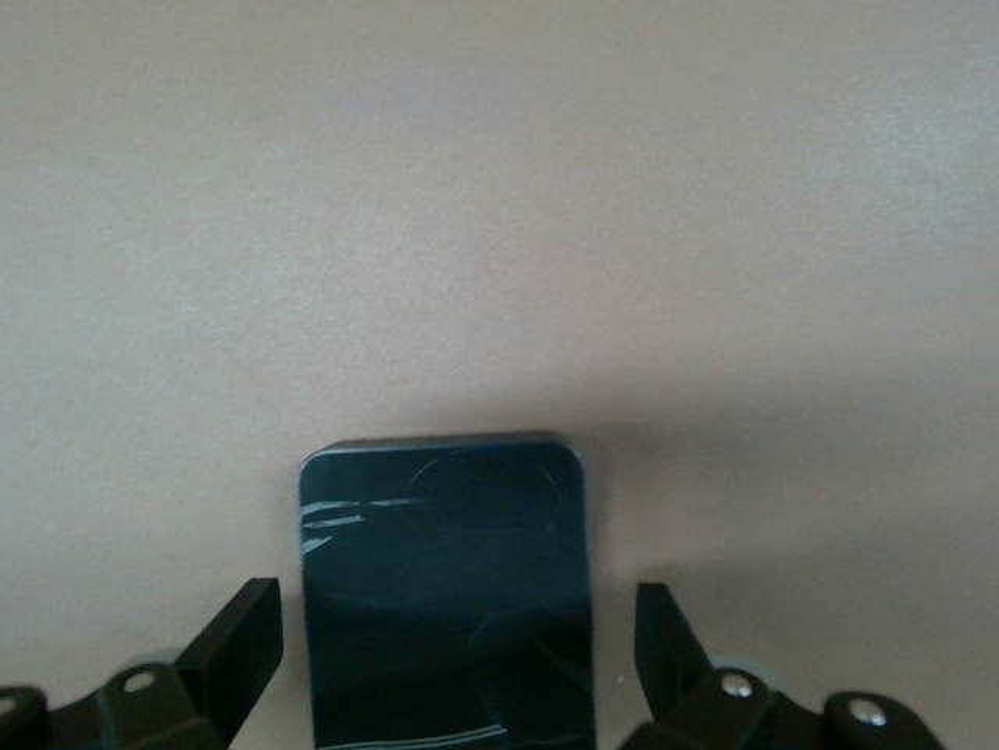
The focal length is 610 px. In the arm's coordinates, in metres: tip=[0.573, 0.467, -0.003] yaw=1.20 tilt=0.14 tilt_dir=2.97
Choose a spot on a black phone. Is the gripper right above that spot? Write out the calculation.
Black phone: at (451, 594)
Spot straight below the gripper: (463, 597)
Gap right in the picture ~ -0.001 m
Gap up in the picture ~ 0.004 m
Picture right, in the arm's axes = (cos(yaw), sin(yaw)) = (cos(1.20), sin(1.20)) = (0.362, 0.932)
Picture up, in the arm's axes = (-sin(yaw), cos(yaw)) = (-0.932, 0.362)
Move = gap right * picture right + gap up * picture up = -0.001 * (0.362, 0.932) + 0.004 * (-0.932, 0.362) = (-0.004, 0.001) m
Target = tip + move = (0.573, 0.467) + (-0.004, 0.001) = (0.569, 0.468) m
Distance to move = sqrt((-0.004)**2 + 0.001**2) = 0.004 m
Lined up (within 0.02 m)? 0.004 < 0.02, so yes
